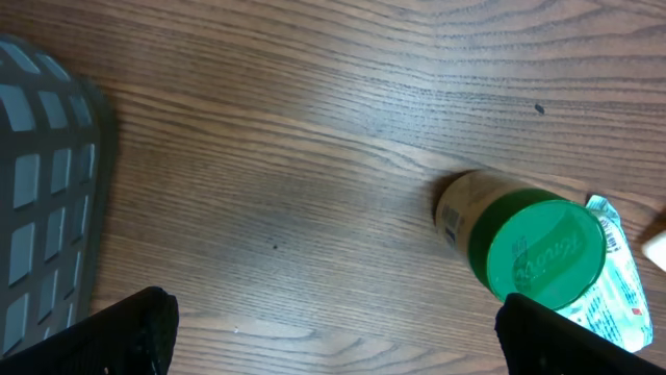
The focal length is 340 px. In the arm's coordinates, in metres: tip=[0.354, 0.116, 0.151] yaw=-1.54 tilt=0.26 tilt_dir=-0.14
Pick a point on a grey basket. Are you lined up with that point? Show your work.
Grey basket: at (52, 116)
Spot straight below the gripper: (323, 191)
Error right in the image ≈ -0.127 m
Error up in the image ≈ 0.052 m
Image right, in the arm's axes = (cos(yaw), sin(yaw)) = (cos(-1.54), sin(-1.54)) = (0.031, -1.000)
Image up, in the arm's axes = (-sin(yaw), cos(yaw)) = (1.000, 0.031)
Move = error right · image right + error up · image up = -0.127 · (0.031, -1.000) + 0.052 · (1.000, 0.031) = (0.048, 0.129) m
New position = tip + move = (0.354, 0.116) + (0.048, 0.129) = (0.402, 0.245) m
Distance to move = √(0.048² + 0.129²) = 0.138 m
Lined up (within 0.02 m)? 0.138 ≥ 0.02, so no
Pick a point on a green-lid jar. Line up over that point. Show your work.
Green-lid jar: at (526, 234)
Spot straight below the gripper: (323, 191)
Error right in the image ≈ 0.104 m
Error up in the image ≈ -0.005 m
Image right, in the arm's axes = (cos(yaw), sin(yaw)) = (cos(-1.54), sin(-1.54)) = (0.031, -1.000)
Image up, in the arm's axes = (-sin(yaw), cos(yaw)) = (1.000, 0.031)
Move = error right · image right + error up · image up = 0.104 · (0.031, -1.000) + (-0.005) · (1.000, 0.031) = (-0.002, -0.104) m
New position = tip + move = (0.354, 0.116) + (-0.002, -0.104) = (0.352, 0.012) m
Distance to move = √((-0.002)² + (-0.104)²) = 0.104 m
Already lined up (within 0.02 m)? 0.104 ≥ 0.02, so no
